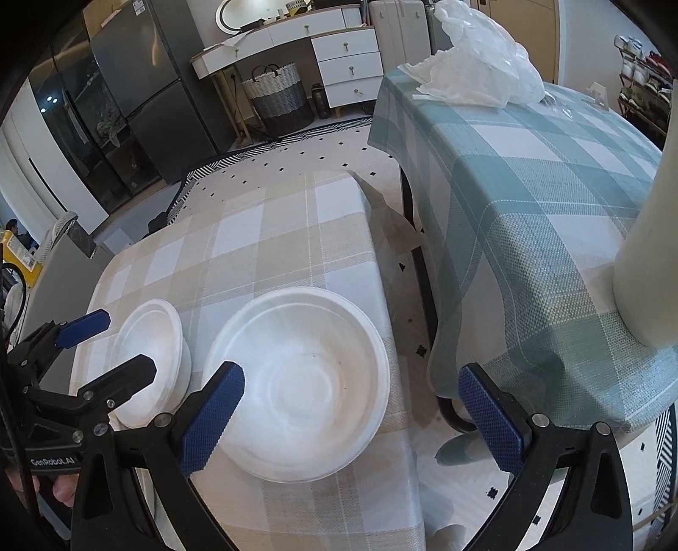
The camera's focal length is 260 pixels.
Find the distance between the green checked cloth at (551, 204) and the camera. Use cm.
14.5 cm.
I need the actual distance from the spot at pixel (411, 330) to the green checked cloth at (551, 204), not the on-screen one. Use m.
0.511 m.
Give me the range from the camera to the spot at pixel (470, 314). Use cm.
21.4 cm.
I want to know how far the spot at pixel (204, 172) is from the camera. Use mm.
1481 mm.
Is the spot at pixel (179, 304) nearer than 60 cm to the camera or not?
Yes.
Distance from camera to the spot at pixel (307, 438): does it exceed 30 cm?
No.
